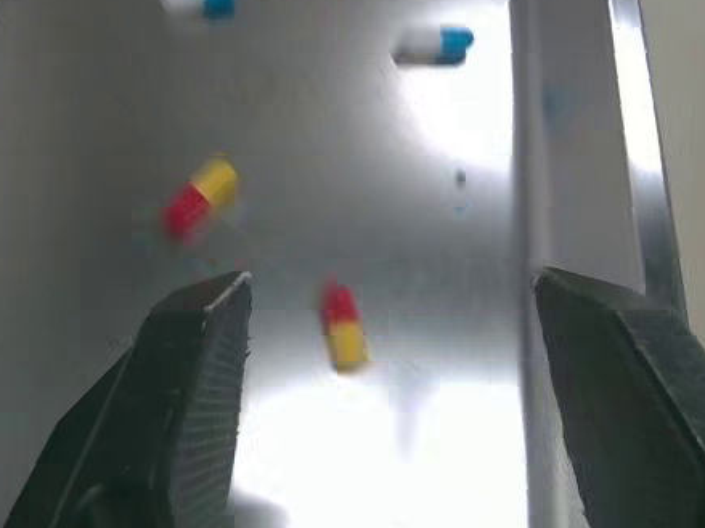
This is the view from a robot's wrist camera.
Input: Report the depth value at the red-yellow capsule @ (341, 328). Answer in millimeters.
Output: 146 millimeters.
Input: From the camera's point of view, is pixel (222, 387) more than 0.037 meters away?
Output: Yes.
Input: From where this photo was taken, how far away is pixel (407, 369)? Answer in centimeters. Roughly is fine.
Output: 14 centimeters.
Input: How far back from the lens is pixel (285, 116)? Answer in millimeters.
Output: 169 millimeters.
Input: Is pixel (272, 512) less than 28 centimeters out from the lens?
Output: Yes.
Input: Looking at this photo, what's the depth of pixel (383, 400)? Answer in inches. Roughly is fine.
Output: 6 inches.
